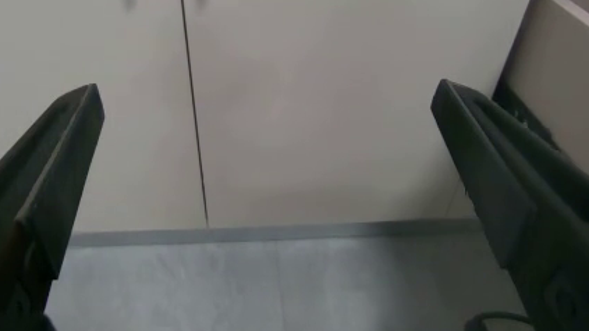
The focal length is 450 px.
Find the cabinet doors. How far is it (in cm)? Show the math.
Location: (351, 42)
Endpoints: (190, 43), (511, 43)
Apparent size = 511 − 190 = 321 px
Real size ≈ 39.8 cm
Distance from the camera = focal length × real size ÷ apparent size = 450 × 39.8 ÷ 321 = 55.8 cm
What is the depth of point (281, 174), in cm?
67.9
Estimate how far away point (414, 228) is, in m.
0.835
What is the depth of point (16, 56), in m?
0.525
